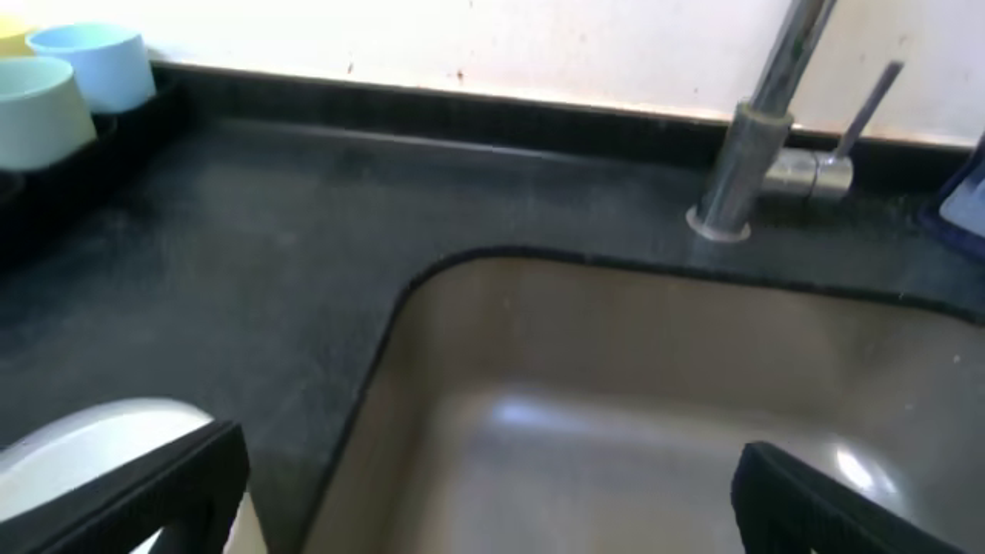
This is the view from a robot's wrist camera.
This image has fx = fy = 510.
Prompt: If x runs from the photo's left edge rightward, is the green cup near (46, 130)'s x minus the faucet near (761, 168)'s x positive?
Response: No.

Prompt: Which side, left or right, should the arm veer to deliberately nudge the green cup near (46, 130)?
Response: Left.

